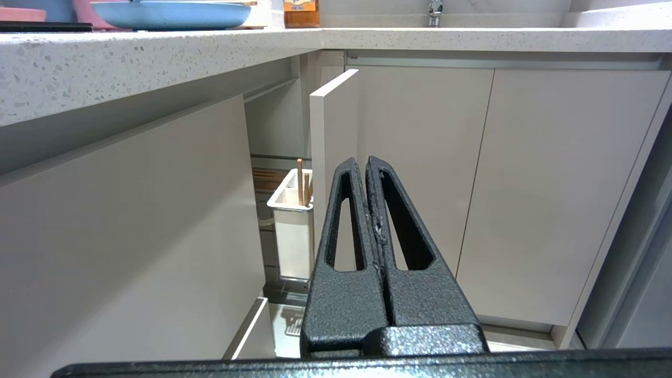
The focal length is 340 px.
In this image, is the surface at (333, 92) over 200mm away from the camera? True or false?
true
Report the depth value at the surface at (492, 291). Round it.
The surface at (492, 291) sits about 92cm away.
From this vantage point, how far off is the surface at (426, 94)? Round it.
About 74cm.
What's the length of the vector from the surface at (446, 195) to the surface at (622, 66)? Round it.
42cm or so.
